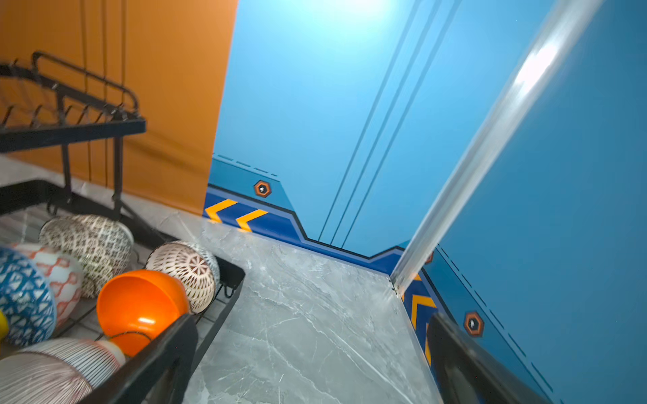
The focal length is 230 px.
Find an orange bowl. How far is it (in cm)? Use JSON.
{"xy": [142, 300], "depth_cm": 31.0}
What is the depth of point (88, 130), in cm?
26.4
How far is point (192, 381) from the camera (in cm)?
30.4
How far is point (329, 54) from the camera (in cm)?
47.2
